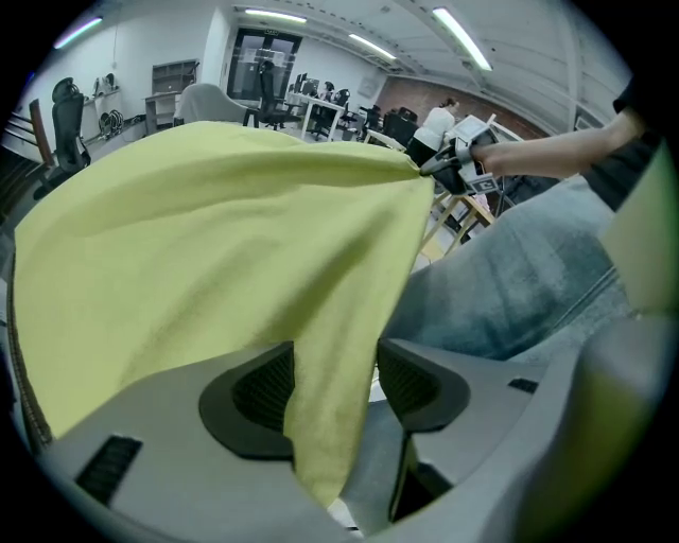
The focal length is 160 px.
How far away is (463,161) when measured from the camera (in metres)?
0.233

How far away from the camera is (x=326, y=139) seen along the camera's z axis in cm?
282.7

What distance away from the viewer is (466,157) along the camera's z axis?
0.224 m

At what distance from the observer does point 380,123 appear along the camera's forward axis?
349.9 centimetres

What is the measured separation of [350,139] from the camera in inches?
139.37

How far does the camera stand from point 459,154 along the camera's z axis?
22.7 centimetres
